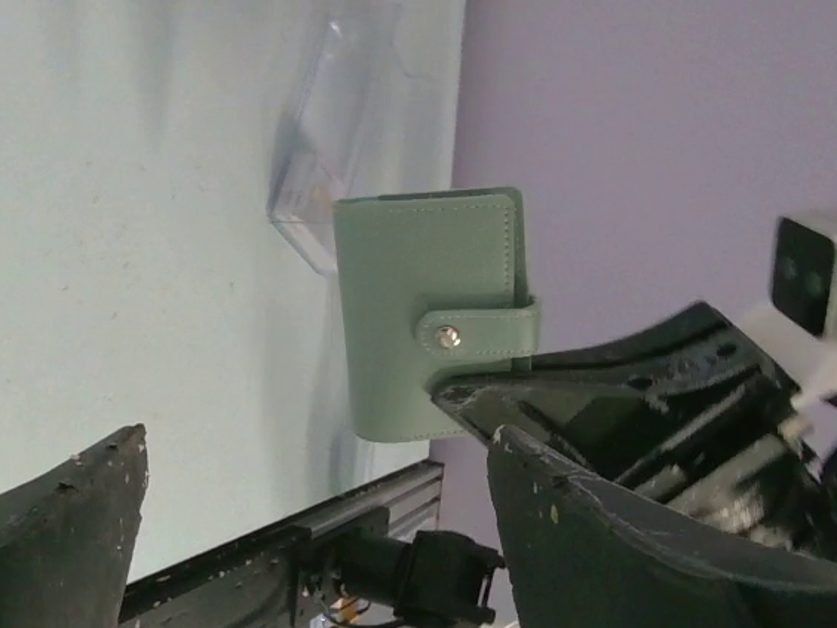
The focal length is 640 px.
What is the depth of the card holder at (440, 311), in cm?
24.9
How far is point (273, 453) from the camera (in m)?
0.509
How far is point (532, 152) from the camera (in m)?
0.832
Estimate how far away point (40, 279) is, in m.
0.305
